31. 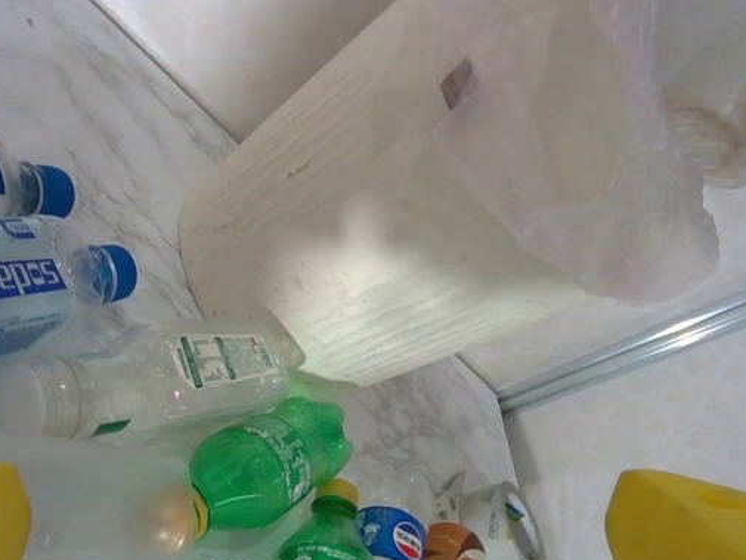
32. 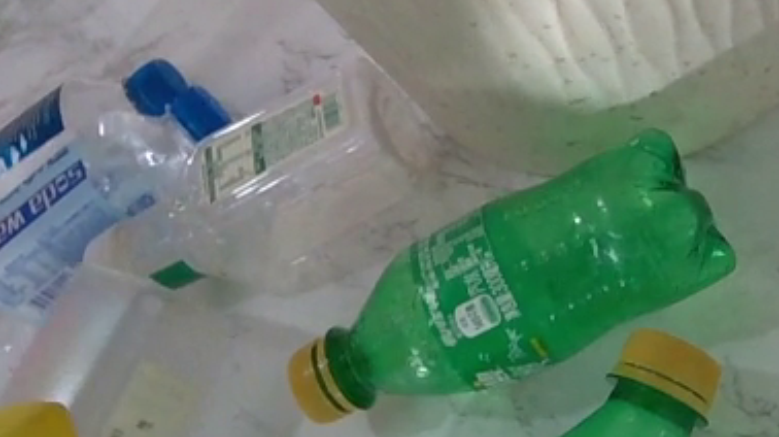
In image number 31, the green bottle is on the left.
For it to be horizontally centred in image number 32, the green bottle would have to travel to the left.
